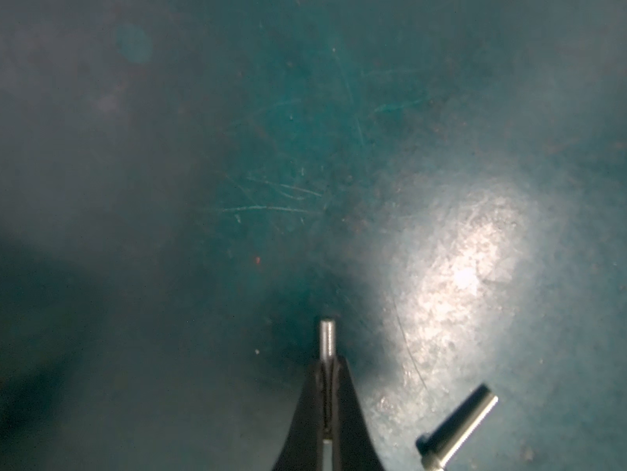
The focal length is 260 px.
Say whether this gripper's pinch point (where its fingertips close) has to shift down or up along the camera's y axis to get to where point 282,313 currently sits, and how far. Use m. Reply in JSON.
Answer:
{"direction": "up", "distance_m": 0.022}

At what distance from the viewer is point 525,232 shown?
0.282 feet

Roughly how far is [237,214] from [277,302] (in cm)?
3.3

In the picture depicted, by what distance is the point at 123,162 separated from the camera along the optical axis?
0.311 feet

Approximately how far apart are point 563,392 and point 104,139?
182mm

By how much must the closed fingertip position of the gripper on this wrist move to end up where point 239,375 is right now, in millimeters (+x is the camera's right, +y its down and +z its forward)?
(-31, 0, 5)

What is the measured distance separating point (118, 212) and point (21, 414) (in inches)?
3.38

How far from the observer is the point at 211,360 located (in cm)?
10.1

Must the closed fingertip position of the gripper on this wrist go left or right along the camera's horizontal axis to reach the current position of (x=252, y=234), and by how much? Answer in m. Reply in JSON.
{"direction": "left", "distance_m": 0.025}

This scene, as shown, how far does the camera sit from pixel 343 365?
92 millimetres

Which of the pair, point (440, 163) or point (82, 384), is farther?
point (82, 384)

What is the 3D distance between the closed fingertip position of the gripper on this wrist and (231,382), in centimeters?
3.4

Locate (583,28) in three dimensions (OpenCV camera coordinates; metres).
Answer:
(0.085, -0.060, 0.077)

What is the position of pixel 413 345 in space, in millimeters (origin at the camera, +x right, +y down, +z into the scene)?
(36, 37, 94)

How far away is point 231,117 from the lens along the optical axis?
9.0cm

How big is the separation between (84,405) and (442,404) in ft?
0.445

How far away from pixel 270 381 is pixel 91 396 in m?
0.070

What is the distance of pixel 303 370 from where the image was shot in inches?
3.86

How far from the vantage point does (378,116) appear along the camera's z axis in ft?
0.281

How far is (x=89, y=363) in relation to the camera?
0.344 ft

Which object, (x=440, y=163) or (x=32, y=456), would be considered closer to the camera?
(x=440, y=163)

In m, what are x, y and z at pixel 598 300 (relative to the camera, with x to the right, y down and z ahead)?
(0.097, 0.021, 0.086)

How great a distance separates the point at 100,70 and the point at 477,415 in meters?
0.174

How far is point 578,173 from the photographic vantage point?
0.270 feet
